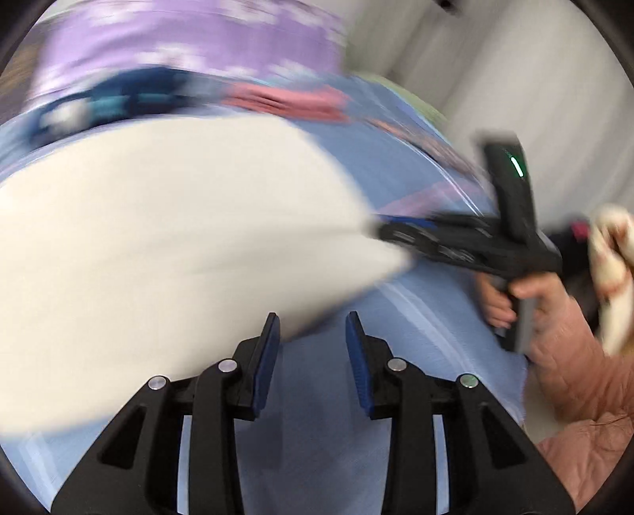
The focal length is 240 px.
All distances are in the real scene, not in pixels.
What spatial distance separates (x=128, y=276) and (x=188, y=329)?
2.12 inches

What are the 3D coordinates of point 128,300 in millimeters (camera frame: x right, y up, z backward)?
(-110, -25, -111)

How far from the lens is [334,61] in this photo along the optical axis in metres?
0.979

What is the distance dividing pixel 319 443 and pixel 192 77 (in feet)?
1.719

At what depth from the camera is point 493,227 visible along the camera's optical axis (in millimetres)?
166

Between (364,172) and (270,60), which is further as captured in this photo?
(270,60)

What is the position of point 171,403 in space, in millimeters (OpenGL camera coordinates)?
(-48, -49, -61)

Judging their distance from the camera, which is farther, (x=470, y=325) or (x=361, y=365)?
(x=470, y=325)

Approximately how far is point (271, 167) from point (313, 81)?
0.766 meters

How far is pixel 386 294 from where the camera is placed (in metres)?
0.195

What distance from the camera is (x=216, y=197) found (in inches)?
7.53

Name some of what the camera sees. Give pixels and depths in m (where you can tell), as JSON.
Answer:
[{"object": "cream cloth", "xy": [166, 221], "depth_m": 0.157}, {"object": "pink sleeve", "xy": [585, 395]}, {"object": "blue bedspread", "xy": [325, 416], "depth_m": 0.114}]

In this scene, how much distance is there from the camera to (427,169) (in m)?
0.401

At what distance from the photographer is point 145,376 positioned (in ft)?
0.303

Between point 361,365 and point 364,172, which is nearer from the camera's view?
point 361,365

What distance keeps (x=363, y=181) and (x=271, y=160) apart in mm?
123

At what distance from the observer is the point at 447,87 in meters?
0.860

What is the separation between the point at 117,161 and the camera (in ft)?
0.576
